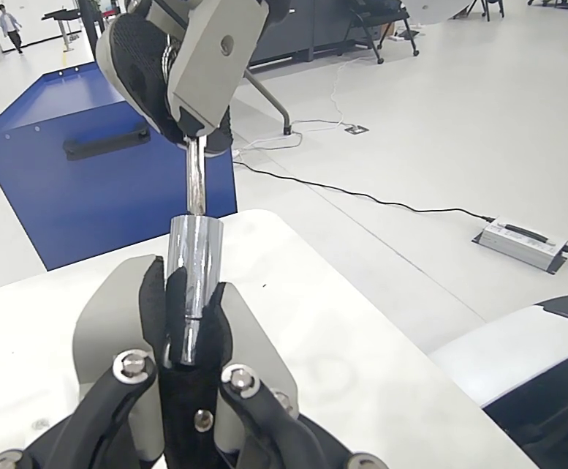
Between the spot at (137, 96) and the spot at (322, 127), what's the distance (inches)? 110.1 inches
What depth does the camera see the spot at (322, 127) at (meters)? 2.809 meters
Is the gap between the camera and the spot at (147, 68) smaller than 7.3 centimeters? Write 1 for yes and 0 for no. 0
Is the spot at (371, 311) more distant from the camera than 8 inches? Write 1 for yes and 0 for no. 1
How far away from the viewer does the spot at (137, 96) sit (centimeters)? 12.3 centimeters
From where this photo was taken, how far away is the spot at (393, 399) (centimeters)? 35.1 centimeters
